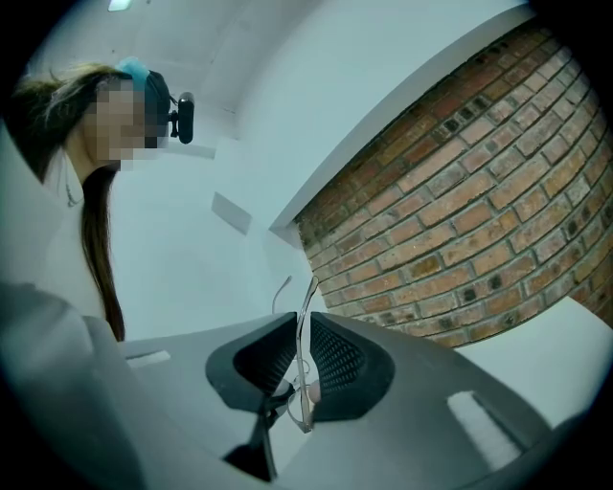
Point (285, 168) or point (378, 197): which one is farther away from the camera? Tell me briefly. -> Point (285, 168) lies farther out.
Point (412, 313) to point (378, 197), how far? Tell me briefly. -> It comes to 0.383 m.
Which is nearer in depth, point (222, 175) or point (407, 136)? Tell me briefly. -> It looks like point (407, 136) is nearer.
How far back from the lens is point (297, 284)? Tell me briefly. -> 0.618 m, roughly.
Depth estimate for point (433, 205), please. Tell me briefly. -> About 0.318 m from the camera.
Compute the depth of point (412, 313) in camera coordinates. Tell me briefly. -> About 0.356 m.
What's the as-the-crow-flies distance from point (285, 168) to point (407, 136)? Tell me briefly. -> Approximately 0.448 m.
